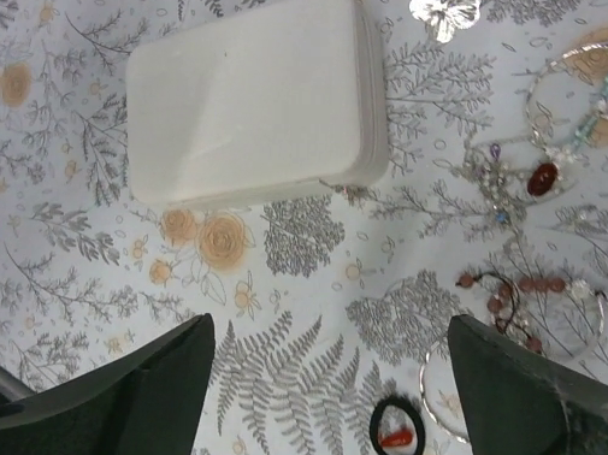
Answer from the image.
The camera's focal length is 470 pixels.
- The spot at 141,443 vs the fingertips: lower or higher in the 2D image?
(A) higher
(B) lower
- (B) lower
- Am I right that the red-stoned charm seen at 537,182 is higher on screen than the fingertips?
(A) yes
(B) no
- (A) yes
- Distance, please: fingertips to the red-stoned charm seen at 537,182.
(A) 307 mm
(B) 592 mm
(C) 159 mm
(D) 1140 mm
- (C) 159 mm
